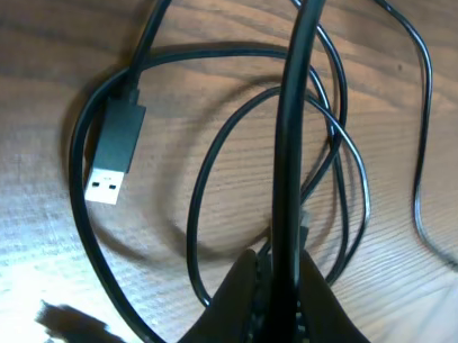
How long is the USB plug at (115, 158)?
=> 49 mm
